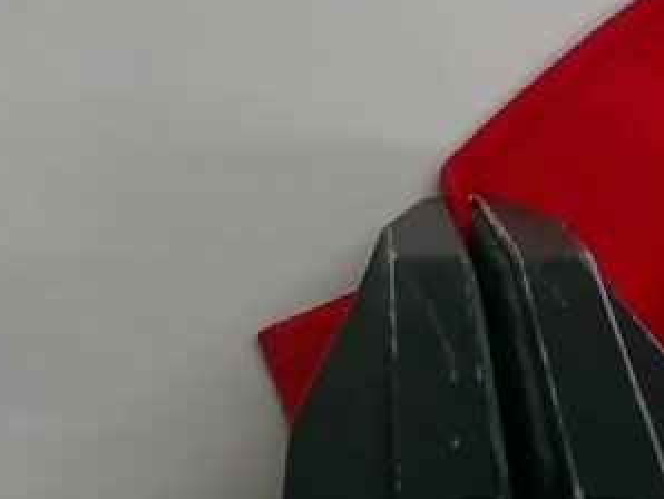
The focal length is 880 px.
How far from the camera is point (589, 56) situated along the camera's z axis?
0.352 feet

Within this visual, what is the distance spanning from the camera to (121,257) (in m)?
0.103

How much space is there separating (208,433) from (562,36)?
6.3 centimetres

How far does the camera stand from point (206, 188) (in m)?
0.105

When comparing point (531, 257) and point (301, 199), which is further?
point (301, 199)

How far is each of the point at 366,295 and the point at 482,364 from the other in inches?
0.53

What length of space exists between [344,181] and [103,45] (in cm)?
3.5

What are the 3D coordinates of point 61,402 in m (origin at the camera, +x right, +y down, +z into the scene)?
(-0.029, 0.016, 0.099)

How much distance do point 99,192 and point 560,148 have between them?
0.055m

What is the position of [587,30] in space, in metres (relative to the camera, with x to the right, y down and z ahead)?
(0.032, -0.027, 0.107)

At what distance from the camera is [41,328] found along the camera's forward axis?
10.1cm

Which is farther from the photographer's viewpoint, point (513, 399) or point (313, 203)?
point (313, 203)

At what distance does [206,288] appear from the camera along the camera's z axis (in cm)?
10.2

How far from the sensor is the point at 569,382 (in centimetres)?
6.4

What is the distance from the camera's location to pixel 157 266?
10.3 cm

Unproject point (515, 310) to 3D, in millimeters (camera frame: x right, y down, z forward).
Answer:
(15, 5, 70)

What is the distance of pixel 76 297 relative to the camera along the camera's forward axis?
0.102 meters

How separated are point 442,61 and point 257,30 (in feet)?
0.078

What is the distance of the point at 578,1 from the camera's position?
0.107m

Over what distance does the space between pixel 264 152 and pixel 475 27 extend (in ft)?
0.100
